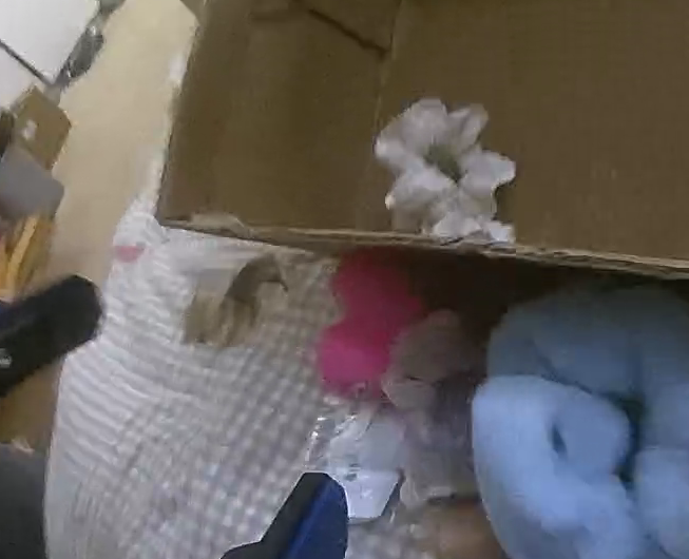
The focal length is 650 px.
### Compute the depth of point (313, 281) in camera coordinates.
That's 10.9 in.

### Compute the depth of point (91, 228) in camera coordinates.
That's 64.5 in.

### Compute the depth of point (232, 105) in camera coordinates.
That's 9.0 in.

### Compute the depth of point (184, 88) in camera coordinates.
That's 8.4 in.

### Compute the depth of point (226, 164) in camera coordinates.
That's 9.1 in.

### Compute the depth of point (598, 505) in camera coordinates.
That's 5.0 in.

### Point (287, 207) — depth?
Roughly 10.0 in.

### Now find how far point (226, 164) is from point (232, 105).
Roughly 0.8 in in a straight line.

